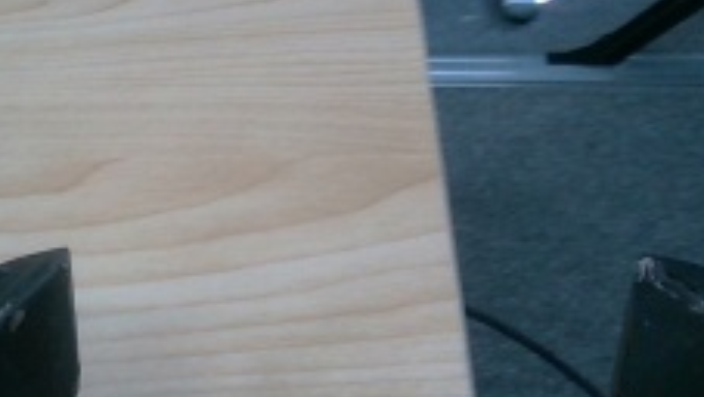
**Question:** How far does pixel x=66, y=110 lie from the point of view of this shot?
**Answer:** 20.5 cm

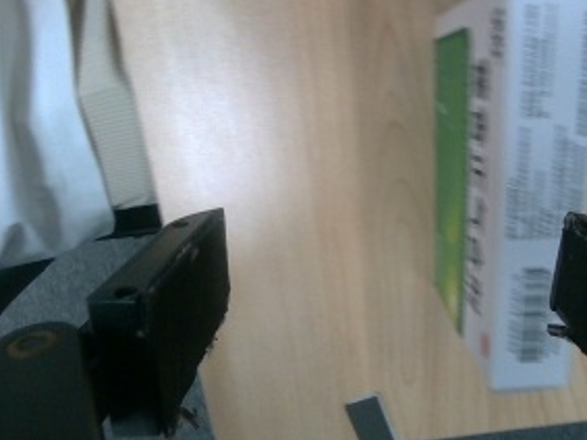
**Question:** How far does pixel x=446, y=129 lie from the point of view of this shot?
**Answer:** 20.0 cm

